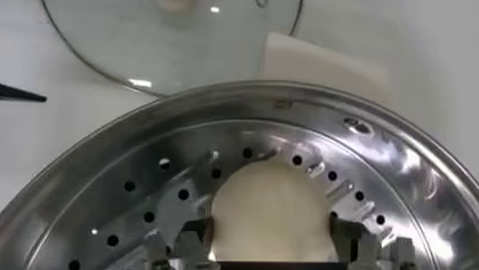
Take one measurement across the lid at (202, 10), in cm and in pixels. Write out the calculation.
Physical size ≈ 26.5 cm
Opposite edges: (48, 10), (300, 10)
Apparent size = 300 - 48 = 252 px
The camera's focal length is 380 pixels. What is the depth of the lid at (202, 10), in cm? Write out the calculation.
Distance = focal length * physical size / apparent size = 380 * 26.5 / 252 = 40.0 cm
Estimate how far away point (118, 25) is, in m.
0.386
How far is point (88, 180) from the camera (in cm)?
20.7
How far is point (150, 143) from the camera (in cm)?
22.1
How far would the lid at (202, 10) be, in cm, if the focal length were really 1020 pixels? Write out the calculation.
Distance = focal length * physical size / apparent size = 1020 * 26.5 / 252 = 107.3 cm
